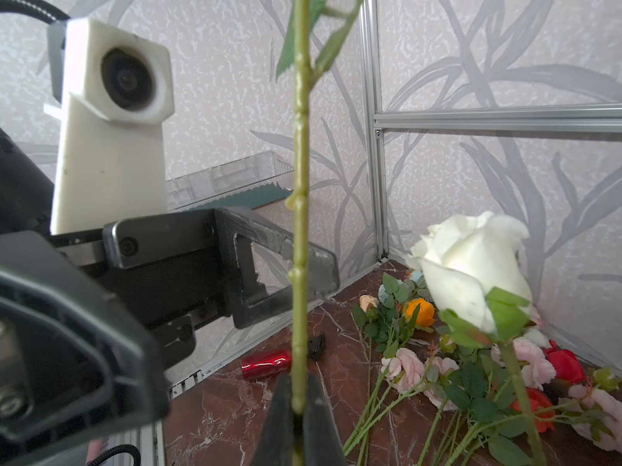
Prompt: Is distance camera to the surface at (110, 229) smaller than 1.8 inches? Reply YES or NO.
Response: NO

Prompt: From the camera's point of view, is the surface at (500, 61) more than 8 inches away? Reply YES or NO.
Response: YES

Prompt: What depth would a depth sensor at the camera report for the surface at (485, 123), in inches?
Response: 19.5

